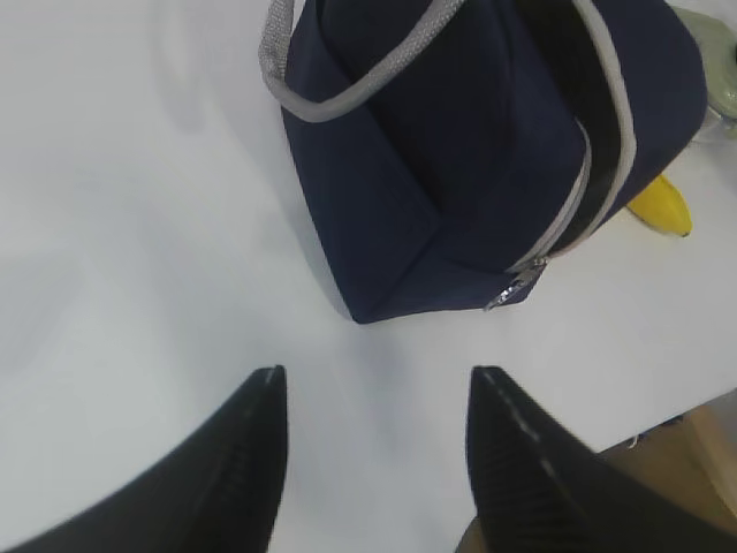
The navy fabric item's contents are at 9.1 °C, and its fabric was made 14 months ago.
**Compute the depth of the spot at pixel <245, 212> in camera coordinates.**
Its depth is about 39.8 cm.

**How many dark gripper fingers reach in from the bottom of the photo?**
two

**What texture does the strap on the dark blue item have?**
The light grey strap has a woven, webbing-like texture.

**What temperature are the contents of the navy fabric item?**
9.1 °C

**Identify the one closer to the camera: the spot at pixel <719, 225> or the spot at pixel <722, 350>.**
The spot at pixel <722, 350> is in front.

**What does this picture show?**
A navy blue fabric bag with grey straps sits on a white surface in front of two dark gripper fingers, with a yellow object and a pale green object partly visible behind it.

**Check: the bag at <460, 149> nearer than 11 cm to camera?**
Nope.

